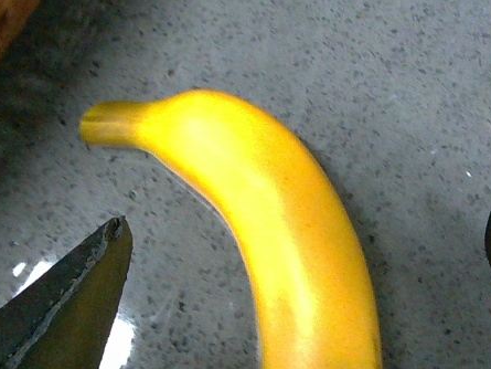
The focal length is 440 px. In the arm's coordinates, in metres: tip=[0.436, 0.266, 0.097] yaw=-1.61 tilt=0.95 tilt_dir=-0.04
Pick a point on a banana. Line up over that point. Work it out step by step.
Banana: pixel (259, 201)
Going straight down, the gripper lands at: (286, 246)
Error right in the picture ≈ -0.008 m
Error up in the picture ≈ 0.013 m
Picture right, in the arm's axes = (cos(yaw), sin(yaw)) = (cos(-1.61), sin(-1.61)) = (-0.039, -0.999)
Picture up, in the arm's axes = (-sin(yaw), cos(yaw)) = (0.999, -0.039)
Move = error right · picture right + error up · picture up = -0.008 · (-0.039, -0.999) + 0.013 · (0.999, -0.039) = (0.013, 0.007) m
Goal = tip + move = (0.436, 0.266) + (0.013, 0.007) = (0.449, 0.273) m
Length of the move = √(0.013² + 0.007²) = 0.015 m
Lined up before the move (within 0.02 m)? 0.015 < 0.02, so yes
